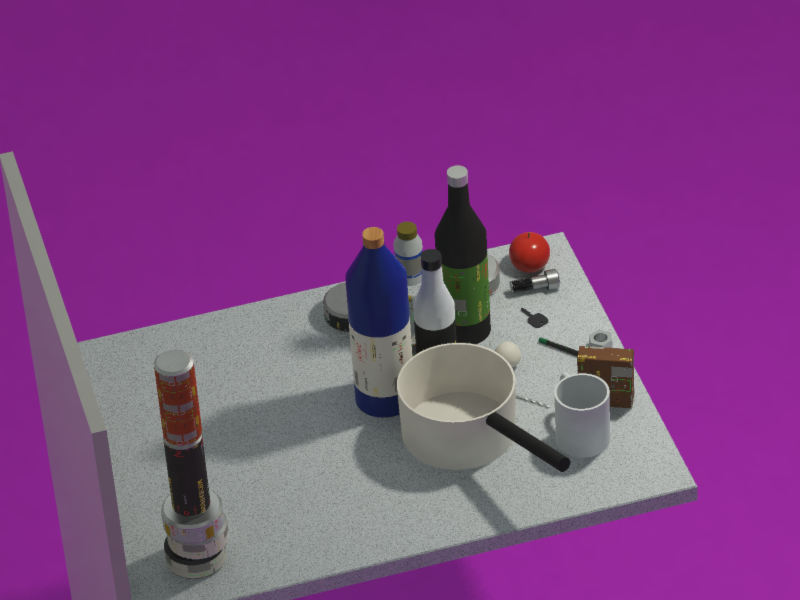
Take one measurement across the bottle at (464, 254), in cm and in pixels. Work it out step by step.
Real span ≈ 6.7 cm
Endpoints: (441, 256), (486, 254)
Span in the image = √((486 - 441)² + (256 - 254)²) = 45 px
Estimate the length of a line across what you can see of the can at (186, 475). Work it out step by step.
Real span ≈ 5.3 cm
Endpoints: (168, 478), (206, 473)
Span in the image = √((206 - 168)² + (478 - 473)²) = 38 px
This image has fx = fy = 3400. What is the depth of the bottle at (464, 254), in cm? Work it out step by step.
Distance from the camera = focal length · real span / span in the image = 3400 · 6.7 / 45 = 506.2 cm
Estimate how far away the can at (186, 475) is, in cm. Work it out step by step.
Distance from the camera = focal length · real span / span in the image = 3400 · 5.3 / 38 = 474.2 cm
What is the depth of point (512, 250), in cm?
516.6
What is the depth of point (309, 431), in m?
4.944
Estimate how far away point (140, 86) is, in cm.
678.3
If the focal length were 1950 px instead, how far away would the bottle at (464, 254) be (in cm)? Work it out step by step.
Distance from the camera = focal length · real span / span in the image = 1950 · 6.7 / 45 = 290.3 cm
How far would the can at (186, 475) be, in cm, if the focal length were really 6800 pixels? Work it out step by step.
Distance from the camera = focal length · real span / span in the image = 6800 · 5.3 / 38 = 948.4 cm
